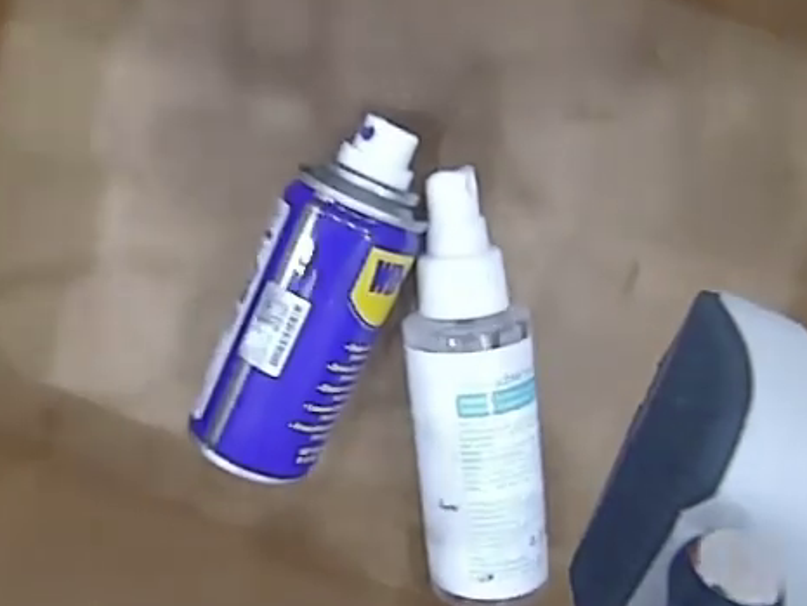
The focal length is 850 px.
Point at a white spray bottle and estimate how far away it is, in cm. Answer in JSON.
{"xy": [478, 431], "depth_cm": 25.4}
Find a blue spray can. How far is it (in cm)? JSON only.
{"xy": [313, 309], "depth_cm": 24.9}
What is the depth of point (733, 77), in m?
0.254
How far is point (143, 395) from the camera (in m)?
0.308
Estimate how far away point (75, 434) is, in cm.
31.8
